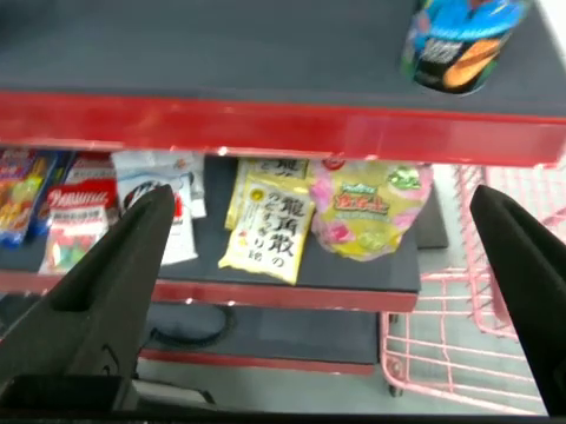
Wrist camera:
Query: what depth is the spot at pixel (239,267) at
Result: 0.651 metres.
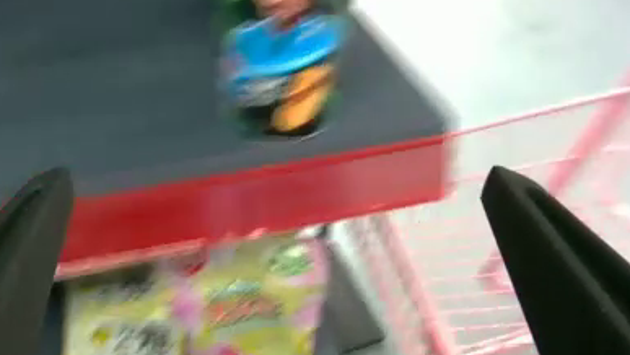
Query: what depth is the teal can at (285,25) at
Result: 0.255 metres.
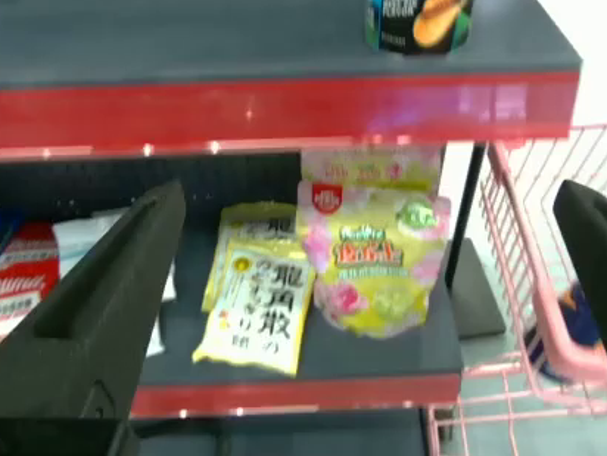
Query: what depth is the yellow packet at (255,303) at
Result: 0.644 metres.
